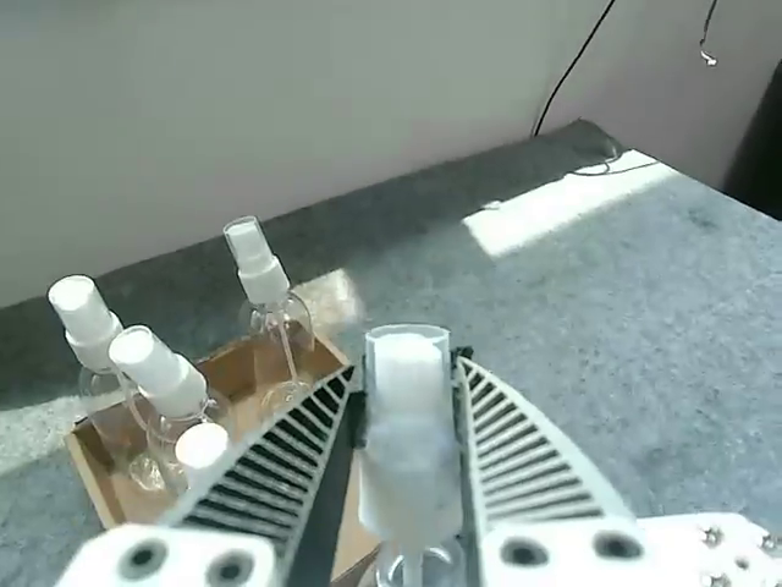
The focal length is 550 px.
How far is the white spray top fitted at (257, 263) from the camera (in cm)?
28.1
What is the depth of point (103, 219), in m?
0.430
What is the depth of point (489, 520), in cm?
8.4
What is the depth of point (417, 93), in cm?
54.0
